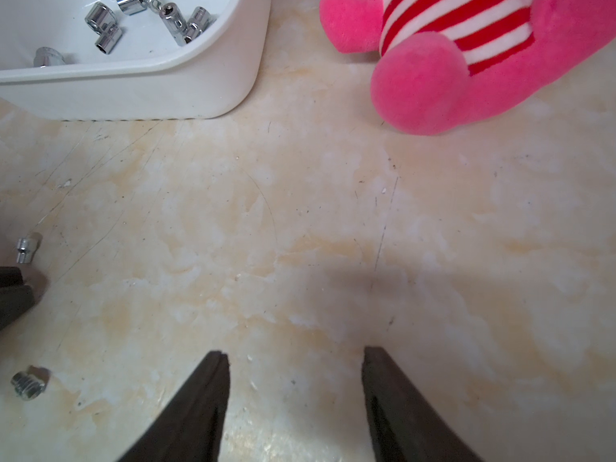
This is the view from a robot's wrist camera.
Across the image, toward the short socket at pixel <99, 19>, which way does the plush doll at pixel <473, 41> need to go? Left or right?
left
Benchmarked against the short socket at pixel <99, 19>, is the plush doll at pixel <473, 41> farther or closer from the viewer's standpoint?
closer
